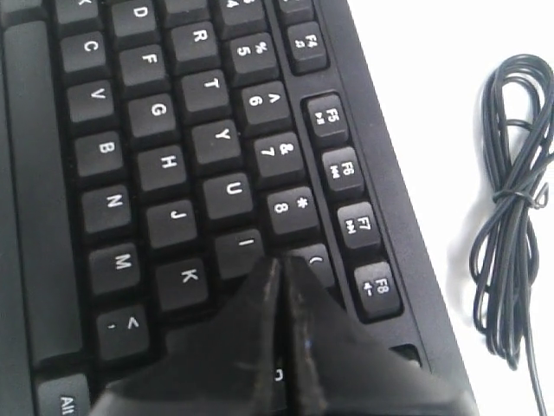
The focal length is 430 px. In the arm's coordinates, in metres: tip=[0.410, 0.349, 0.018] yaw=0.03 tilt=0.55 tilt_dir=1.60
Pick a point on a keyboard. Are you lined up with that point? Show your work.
Keyboard: pixel (187, 139)
Going straight down, the gripper lands at: (280, 308)
Error right in the image ~ -0.031 m
Error up in the image ~ 0.054 m
Image right, in the arm's axes = (cos(yaw), sin(yaw)) = (cos(0.03), sin(0.03)) = (1.000, 0.030)
Image up, in the arm's axes = (-sin(yaw), cos(yaw)) = (-0.030, 1.000)
Move = error right * image right + error up * image up = -0.031 * (1.000, 0.030) + 0.054 * (-0.030, 1.000) = (-0.033, 0.053) m
Goal = tip + move = (0.410, 0.349) + (-0.033, 0.053) = (0.377, 0.402) m
Distance to move = sqrt((-0.033)**2 + 0.053**2) = 0.062 m
Lined up (within 0.02 m)? 0.062 >= 0.02, so no
